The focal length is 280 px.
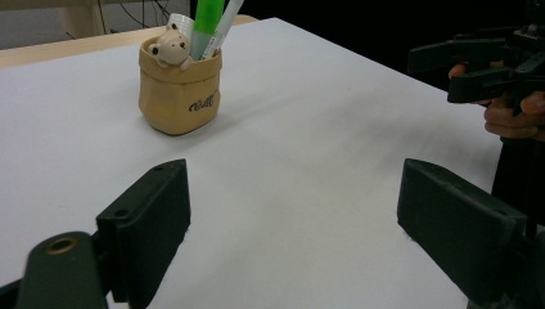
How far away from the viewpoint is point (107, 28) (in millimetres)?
1499

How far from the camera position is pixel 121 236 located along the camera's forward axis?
6.1 centimetres

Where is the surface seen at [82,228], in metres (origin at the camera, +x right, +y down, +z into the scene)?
(-0.135, 0.052, 0.197)

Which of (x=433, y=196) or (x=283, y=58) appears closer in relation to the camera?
(x=433, y=196)

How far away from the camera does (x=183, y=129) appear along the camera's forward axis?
28.1 cm

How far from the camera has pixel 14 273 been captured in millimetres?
169

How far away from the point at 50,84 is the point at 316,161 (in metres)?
0.311

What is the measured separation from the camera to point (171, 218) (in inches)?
3.20

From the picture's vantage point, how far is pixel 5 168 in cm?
22.2

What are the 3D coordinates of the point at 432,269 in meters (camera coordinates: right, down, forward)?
(0.130, 0.093, 0.225)

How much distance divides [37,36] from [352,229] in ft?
7.562

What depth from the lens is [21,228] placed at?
0.620ft

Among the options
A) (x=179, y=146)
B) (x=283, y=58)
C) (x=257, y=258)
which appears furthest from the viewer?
(x=283, y=58)

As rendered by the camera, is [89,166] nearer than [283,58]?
Yes

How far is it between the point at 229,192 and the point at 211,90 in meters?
0.108

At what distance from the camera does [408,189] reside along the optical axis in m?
0.092

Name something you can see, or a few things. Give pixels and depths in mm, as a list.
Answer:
- holder (179, 97): 259 mm

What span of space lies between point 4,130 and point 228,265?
0.783ft
